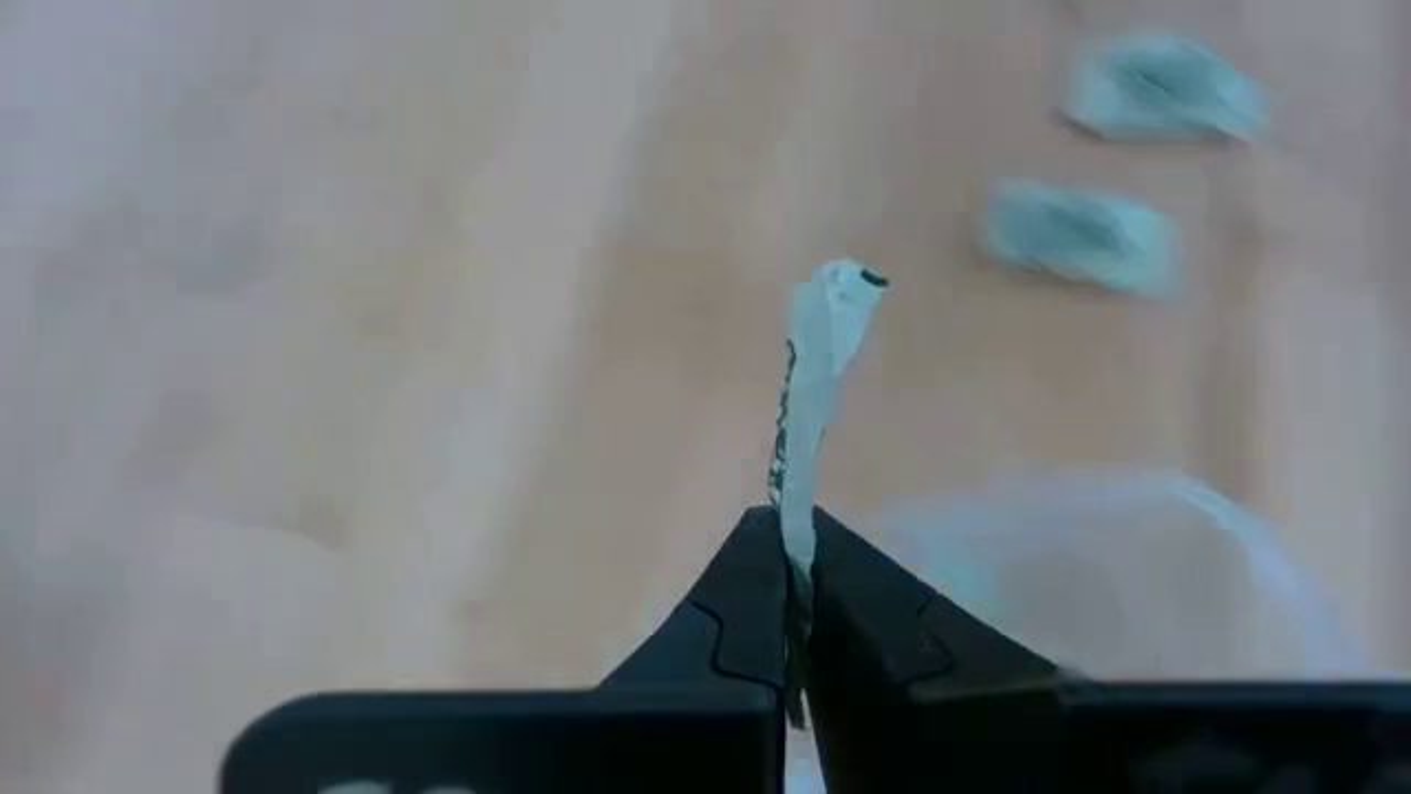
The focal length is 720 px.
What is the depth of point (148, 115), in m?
0.260
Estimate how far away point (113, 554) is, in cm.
20.7
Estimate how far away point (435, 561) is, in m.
0.201
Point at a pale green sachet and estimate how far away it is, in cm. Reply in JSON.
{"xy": [1158, 91], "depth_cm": 23.7}
